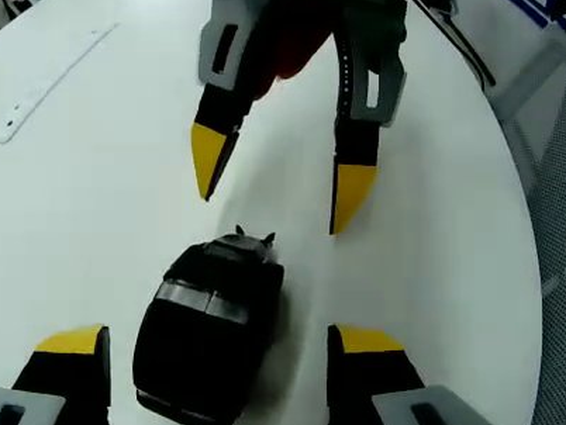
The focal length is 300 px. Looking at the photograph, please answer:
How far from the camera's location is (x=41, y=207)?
7.61 inches

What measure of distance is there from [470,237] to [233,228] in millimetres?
187

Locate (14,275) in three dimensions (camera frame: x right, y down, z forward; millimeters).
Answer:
(-205, 57, 161)

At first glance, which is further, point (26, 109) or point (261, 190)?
point (26, 109)

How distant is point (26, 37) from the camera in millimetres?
394

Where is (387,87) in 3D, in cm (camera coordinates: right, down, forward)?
(5.3, -5.8, 13.1)

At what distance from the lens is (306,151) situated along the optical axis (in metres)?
0.238

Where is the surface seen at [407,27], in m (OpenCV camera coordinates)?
(0.221, -0.292, 0.394)

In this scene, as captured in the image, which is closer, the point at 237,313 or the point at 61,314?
the point at 237,313

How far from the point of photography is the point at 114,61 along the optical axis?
0.306 metres

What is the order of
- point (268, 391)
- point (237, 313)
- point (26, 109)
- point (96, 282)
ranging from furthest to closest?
1. point (26, 109)
2. point (96, 282)
3. point (268, 391)
4. point (237, 313)

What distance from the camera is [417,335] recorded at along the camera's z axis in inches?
6.67

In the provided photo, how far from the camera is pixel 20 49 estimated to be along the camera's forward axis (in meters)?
0.358

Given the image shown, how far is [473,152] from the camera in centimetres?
25.3

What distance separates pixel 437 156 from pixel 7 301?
38.1cm

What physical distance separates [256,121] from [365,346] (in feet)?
0.684

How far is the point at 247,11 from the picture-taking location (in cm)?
11.8

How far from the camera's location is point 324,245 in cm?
19.8

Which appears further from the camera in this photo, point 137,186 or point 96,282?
point 137,186

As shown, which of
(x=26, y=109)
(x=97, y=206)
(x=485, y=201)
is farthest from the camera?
(x=26, y=109)

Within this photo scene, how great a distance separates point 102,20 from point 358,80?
20.87 inches

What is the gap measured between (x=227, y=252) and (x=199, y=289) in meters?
0.021
